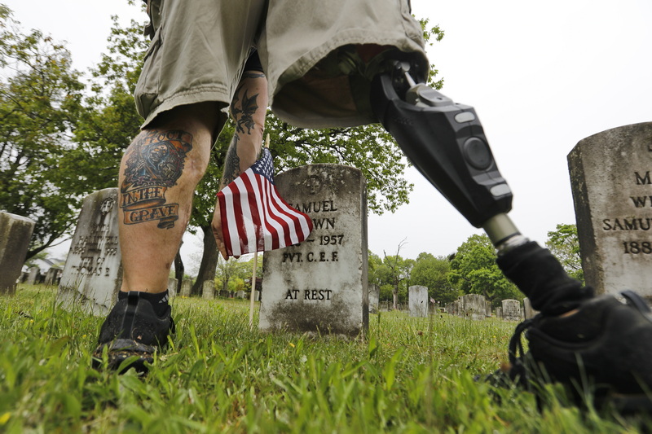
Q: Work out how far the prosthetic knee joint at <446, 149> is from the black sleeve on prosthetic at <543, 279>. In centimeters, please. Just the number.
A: 22.3
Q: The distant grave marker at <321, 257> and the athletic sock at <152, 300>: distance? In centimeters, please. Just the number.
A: 114.4
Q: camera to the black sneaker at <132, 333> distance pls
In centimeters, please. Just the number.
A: 69.6
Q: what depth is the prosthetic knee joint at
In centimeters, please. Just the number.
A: 62.6
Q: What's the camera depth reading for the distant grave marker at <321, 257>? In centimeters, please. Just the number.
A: 184.5
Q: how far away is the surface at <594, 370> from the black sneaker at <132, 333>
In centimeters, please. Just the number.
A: 66.2
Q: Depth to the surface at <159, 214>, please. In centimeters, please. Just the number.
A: 76.7
